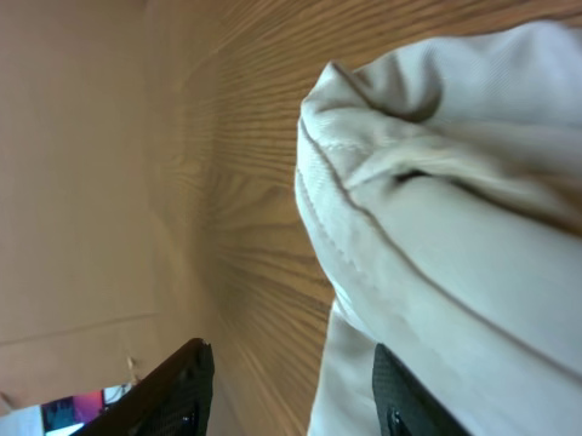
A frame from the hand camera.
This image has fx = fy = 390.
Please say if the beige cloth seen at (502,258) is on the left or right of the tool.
right
